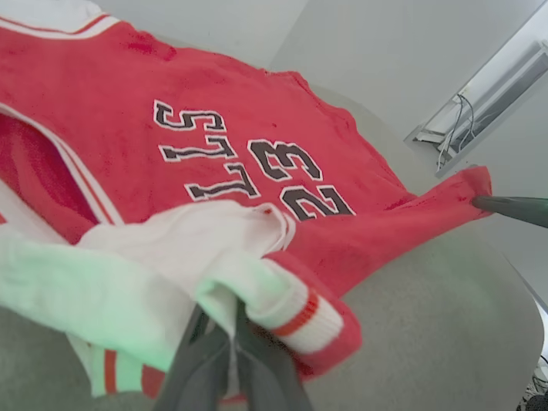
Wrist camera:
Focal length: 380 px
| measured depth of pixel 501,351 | 13.7 inches |
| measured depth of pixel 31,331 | 5.4 inches |
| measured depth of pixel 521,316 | 16.4 inches |
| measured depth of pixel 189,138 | 11.0 inches |
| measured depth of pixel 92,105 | 9.8 inches |
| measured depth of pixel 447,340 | 12.0 inches |
